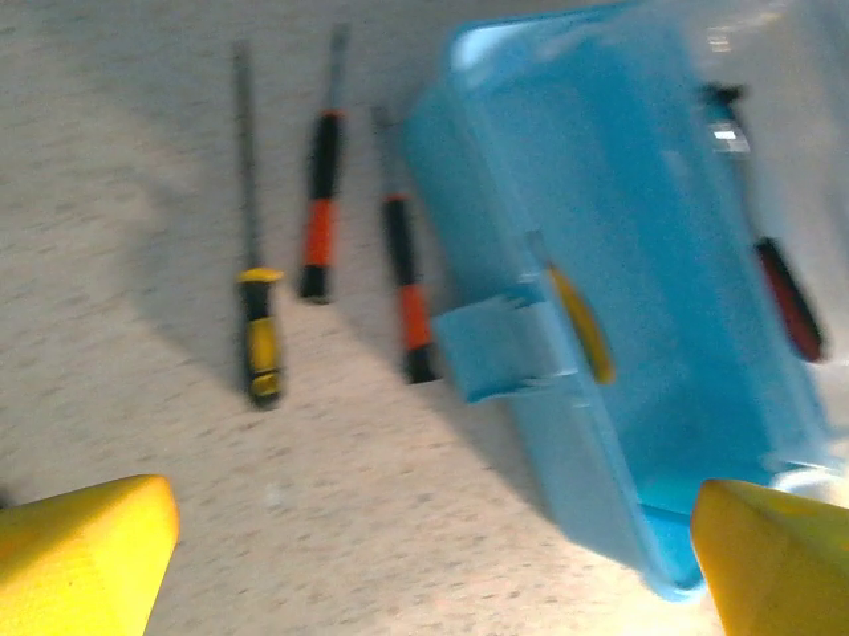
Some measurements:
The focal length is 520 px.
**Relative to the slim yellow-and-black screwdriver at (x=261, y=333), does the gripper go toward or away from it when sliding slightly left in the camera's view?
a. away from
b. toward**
b. toward

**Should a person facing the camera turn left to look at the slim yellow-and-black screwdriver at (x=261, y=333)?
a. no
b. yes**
a. no

